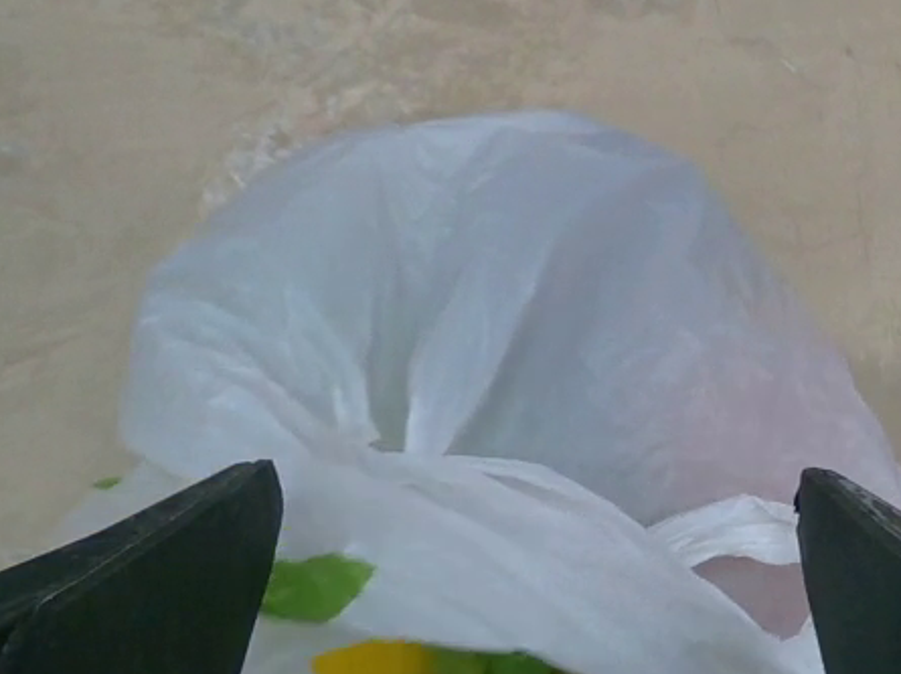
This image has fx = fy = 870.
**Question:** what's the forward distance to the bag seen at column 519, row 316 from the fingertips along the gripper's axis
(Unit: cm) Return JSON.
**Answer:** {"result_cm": 7.5}

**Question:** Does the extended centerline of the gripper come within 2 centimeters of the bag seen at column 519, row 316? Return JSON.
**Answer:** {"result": false}

